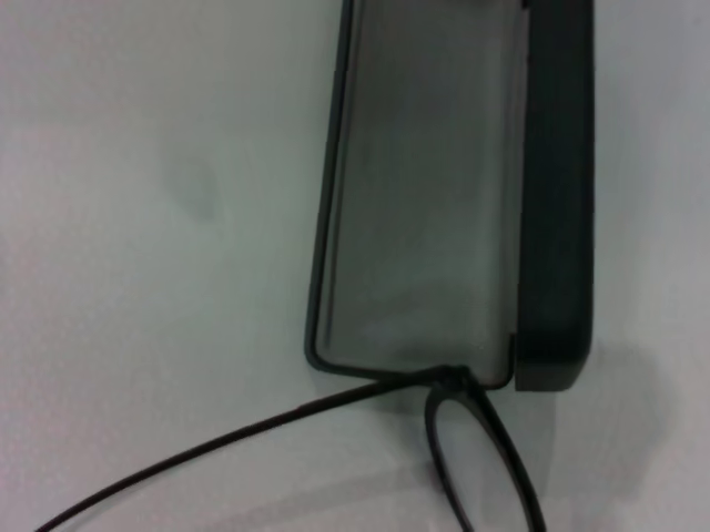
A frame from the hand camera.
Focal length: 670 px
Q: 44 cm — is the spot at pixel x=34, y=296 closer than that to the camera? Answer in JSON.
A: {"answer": true}
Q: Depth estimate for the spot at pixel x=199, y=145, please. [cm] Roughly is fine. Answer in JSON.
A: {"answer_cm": 24}
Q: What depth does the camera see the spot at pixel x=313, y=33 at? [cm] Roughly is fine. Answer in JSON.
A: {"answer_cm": 27}
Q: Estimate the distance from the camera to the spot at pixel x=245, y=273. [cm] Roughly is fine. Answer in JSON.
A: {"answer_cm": 24}
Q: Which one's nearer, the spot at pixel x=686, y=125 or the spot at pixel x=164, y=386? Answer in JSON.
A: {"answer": "spot at pixel x=164, y=386"}
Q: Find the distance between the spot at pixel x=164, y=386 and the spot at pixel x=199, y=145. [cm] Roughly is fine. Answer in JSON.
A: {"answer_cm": 9}
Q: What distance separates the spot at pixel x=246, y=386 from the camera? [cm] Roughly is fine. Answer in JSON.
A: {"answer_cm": 23}
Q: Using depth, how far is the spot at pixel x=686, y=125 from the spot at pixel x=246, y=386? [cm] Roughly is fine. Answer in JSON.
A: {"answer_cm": 22}
